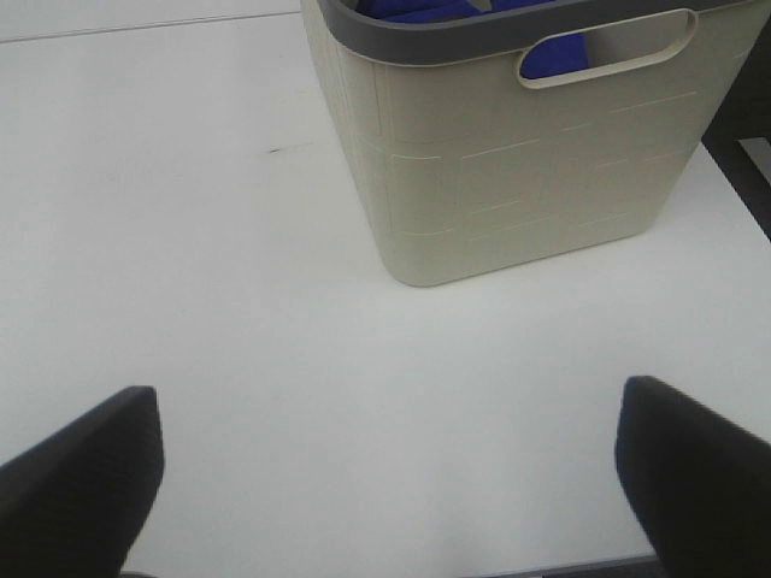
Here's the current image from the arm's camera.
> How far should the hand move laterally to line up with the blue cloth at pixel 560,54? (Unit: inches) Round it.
right by 6 in
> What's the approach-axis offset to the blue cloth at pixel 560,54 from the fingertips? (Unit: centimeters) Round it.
40 cm
